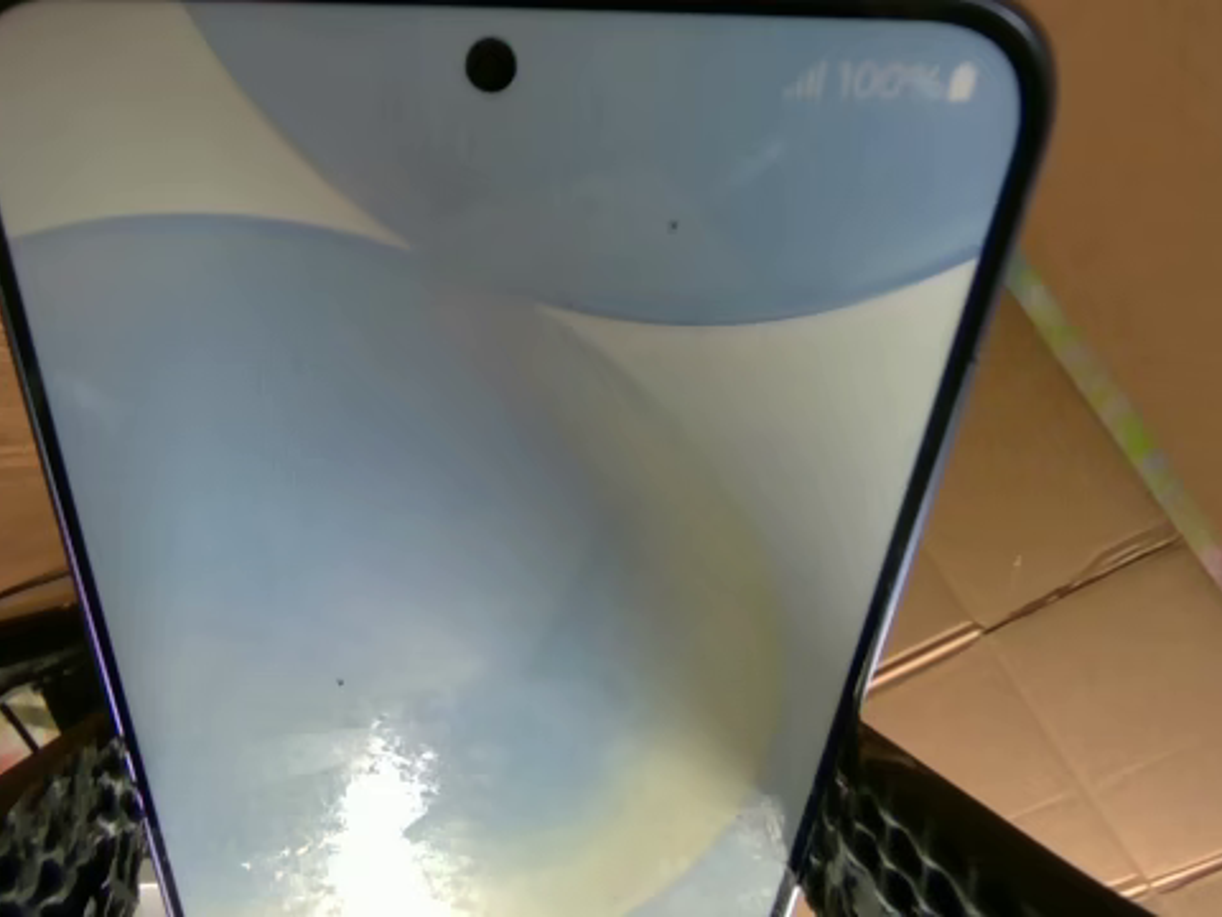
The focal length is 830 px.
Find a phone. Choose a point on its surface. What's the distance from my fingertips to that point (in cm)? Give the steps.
Where the fingertips would meet: at (485, 752), depth ≈ 9.5 cm
Phone: at (495, 284), depth ≈ 6.2 cm
Forward = object depth − fingertip depth = 6.2 − 9.5 = -3.3 cm
Right of the fingertips ≈ 0.1 cm
Down from the fingertips ≈ -4.7 cm
Straight-line distance = √(forward² + right² + down²) = √((-3.3)² + 0.1² + (-4.7)²) = 5.7 cm
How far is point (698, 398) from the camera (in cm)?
6.6
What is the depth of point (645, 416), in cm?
6.6
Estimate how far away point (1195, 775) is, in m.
0.847
